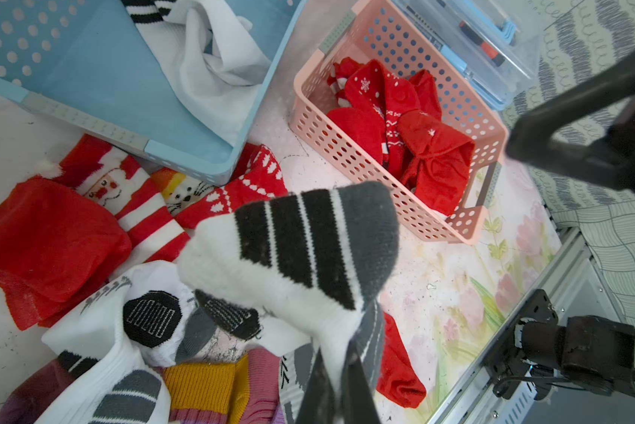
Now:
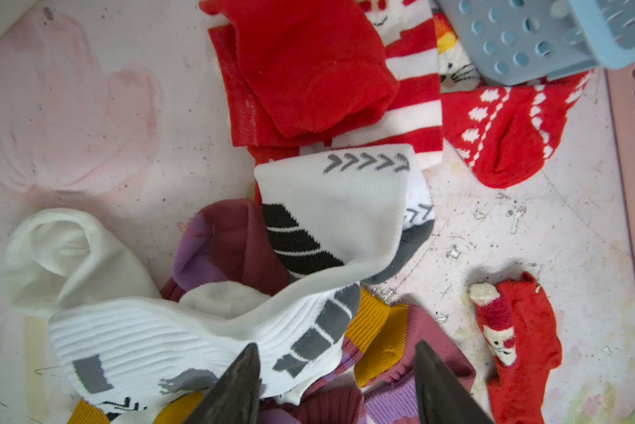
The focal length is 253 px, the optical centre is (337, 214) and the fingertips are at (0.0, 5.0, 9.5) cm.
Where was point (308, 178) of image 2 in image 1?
[73, 324]
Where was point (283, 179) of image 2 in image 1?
[60, 333]
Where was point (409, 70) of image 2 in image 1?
[143, 214]
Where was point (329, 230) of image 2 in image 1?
[101, 347]
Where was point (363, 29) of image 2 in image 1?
[93, 212]
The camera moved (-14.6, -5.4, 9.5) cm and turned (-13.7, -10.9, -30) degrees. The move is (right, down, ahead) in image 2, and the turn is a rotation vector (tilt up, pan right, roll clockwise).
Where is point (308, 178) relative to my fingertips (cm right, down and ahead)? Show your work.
Same point in image 1: (73, 324)
Lens distortion: small
Corrected for the turn = (73, 324) rotated by (13.7, 10.9, 30) degrees = (157, 140)
Shift in x = 157 − 308 = -151 px
Pixels from centre = 157 − 337 = -180 px
Depth = (focal length × move right − pixels from centre × move ahead) / shift = (253 × (-14.6) − (-180) × 9.5) / (-151) = (-3693.8 − (-1710)) / (-151) = -1983.8 / (-151) = 13.1 cm
Right of the camera ≈ -1.5 cm
Down from the camera ≈ -1.7 cm
Offset = (right, down, depth) − fingertips = (-1.5, -1.7, 13.1) − (0.0, 5.0, 9.5) = (-1.5, -6.7, 3.6) cm
Between the fingers? no
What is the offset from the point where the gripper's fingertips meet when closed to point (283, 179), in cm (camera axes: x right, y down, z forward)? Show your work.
Same point in image 1: (60, 333)
Lens distortion: small
Corrected for the turn = (60, 333) rotated by (13.7, 10.9, 30) degrees = (147, 142)
Shift in x = 147 − 283 = -136 px
Pixels from centre = 147 − 337 = -190 px
Depth = (focal length × move right − pixels from centre × move ahead) / shift = (253 × (-14.6) − (-190) × 9.5) / (-136) = (-3693.8 − (-1805)) / (-136) = -1888.8 / (-136) = 13.9 cm
Right of the camera = (x − centre x) × depth / focal length = (283 − 337) × 13.9 / 253 = -3.0 cm
Down from the camera = (y − centre y) × depth / focal length = (179 − 214) × 13.9 / 253 = -1.9 cm
Offset = (right, down, depth) − fingertips = (-3.0, -1.9, 13.9) − (0.0, 5.0, 9.5) = (-3.0, -6.9, 4.4) cm
Between the fingers? no
